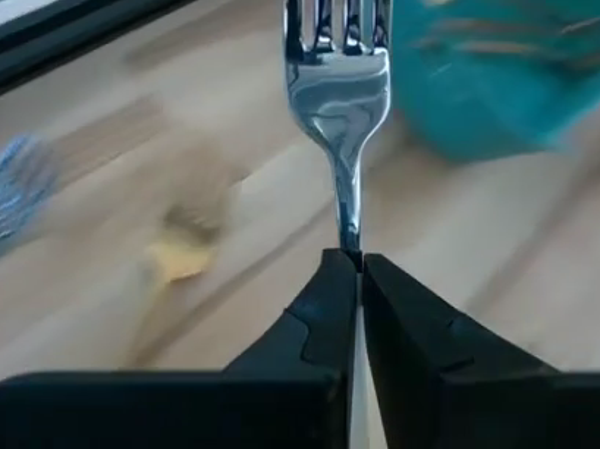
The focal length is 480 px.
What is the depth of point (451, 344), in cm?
6.4
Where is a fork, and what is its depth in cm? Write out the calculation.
Position in the image: (335, 72)
Edges: (287, 90), (388, 94)
Apparent size = sqrt((388 - 287)^2 + (94 - 90)^2) = 101 px
Physical size: about 2.2 cm
Distance from the camera = focal length * physical size / apparent size = 480 * 2.2 / 101 = 10.5 cm
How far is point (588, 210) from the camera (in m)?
0.319
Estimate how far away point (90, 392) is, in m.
0.034
